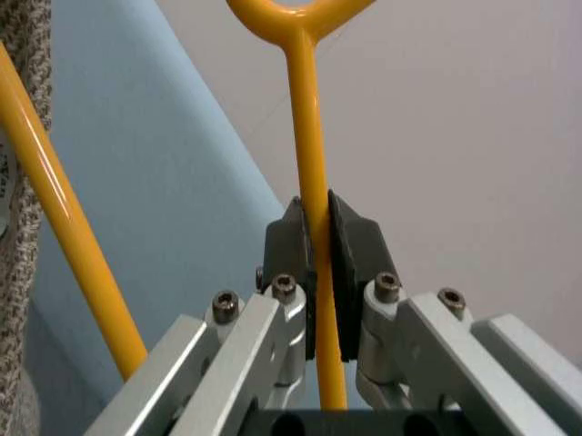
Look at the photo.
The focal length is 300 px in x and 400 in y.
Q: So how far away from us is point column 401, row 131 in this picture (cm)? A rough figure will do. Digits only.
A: 60
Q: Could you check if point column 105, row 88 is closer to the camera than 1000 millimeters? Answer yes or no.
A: Yes.
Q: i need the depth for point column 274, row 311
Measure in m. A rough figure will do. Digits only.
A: 0.07
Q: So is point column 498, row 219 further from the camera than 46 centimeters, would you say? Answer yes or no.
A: Yes.
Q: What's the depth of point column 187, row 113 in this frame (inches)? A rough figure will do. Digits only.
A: 19
